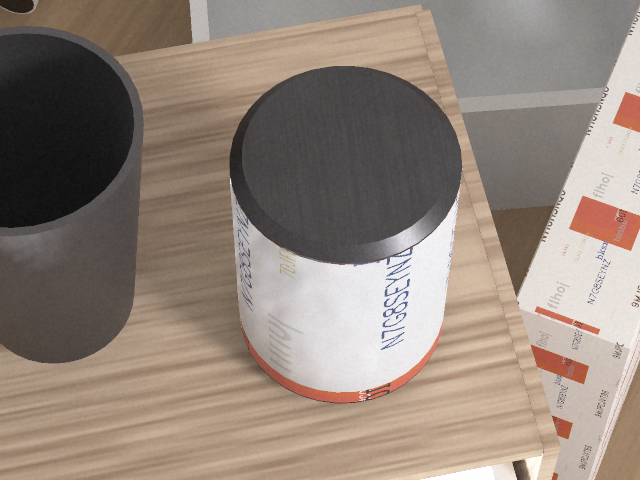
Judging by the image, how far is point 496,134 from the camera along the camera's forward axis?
119.8cm

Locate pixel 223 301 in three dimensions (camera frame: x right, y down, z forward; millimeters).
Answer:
(-35, 23, 708)

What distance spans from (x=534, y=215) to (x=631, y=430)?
163mm

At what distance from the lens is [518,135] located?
120.1 centimetres

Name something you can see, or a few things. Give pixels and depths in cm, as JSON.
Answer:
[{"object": "can", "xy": [343, 230], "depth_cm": 59.6}]

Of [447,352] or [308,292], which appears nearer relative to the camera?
[308,292]

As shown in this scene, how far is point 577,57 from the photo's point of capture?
1336mm

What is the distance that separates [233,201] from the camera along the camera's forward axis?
24.26 inches

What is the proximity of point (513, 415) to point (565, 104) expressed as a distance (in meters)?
0.518

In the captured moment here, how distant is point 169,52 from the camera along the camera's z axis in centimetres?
76.3

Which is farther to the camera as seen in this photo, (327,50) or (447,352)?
(327,50)

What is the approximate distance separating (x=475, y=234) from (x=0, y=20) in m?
0.708

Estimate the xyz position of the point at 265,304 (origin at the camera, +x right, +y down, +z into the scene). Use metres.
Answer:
(-0.018, 0.021, 0.641)

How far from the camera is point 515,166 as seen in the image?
1233 mm

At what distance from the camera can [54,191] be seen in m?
0.698

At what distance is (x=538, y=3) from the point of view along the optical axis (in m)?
1.359

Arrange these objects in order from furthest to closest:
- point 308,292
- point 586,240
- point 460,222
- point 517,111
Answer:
point 517,111 > point 586,240 > point 460,222 > point 308,292
